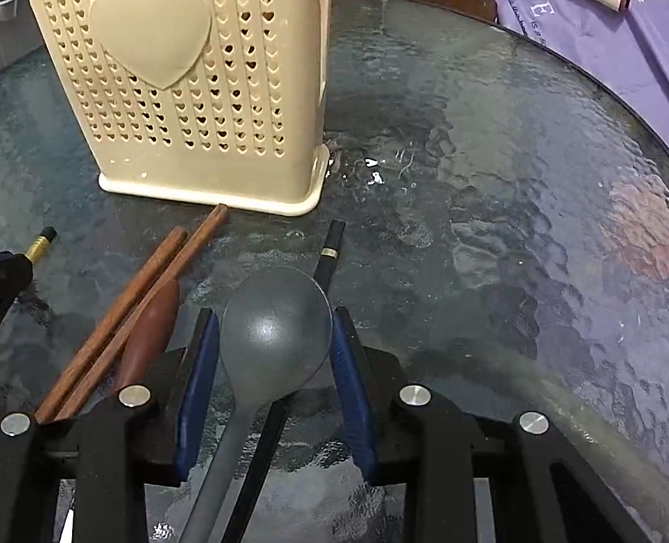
- Is the surface at (98,68) out past 0.1 meters from the camera?
- Yes
- How far is the surface at (83,236) to the surface at (290,234) in meters?
- approx 0.114 meters
- If you measured straight from the surface at (98,68) to the surface at (361,133) with a ruler, what would you get in meters?
- 0.167 meters or so.
- At what distance from the camera does the surface at (405,218) appear in meters?
- Estimated at 0.210 meters.
- Camera distance of the surface at (290,234) in meters?
- The depth is 0.200 meters.
- how far apart the surface at (405,218) and the surface at (6,463)
Use meters.
- Roughly 0.197 meters in a straight line.
- please estimate depth for the surface at (6,463)
Use meters.
- It's 0.050 meters away.
- How far does the camera sit from the surface at (83,236) in meters?
- Depth: 0.190 meters.
